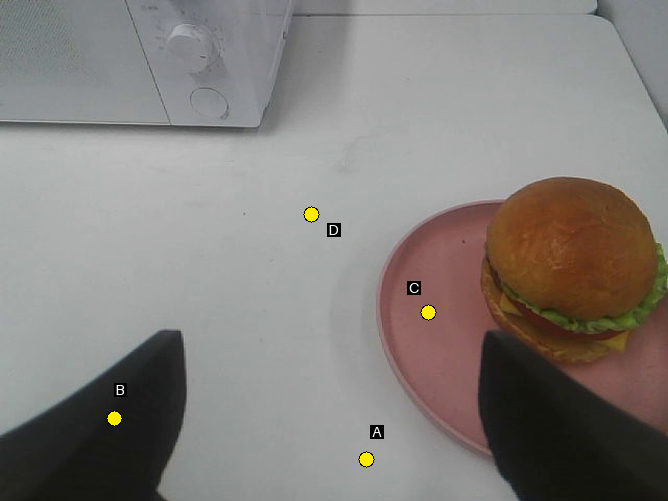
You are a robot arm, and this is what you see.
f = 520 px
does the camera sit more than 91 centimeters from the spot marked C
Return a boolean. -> false
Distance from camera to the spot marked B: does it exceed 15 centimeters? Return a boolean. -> false
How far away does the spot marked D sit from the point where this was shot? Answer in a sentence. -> The distance between the lens and the spot marked D is 46.1 centimeters.
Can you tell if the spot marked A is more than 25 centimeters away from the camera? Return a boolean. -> true
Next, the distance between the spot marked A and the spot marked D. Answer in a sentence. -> The segment joining the spot marked A and the spot marked D has a length of 21.1 centimeters.
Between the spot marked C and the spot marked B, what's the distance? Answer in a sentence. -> The direct distance between the spot marked C and the spot marked B works out to 32.6 centimeters.
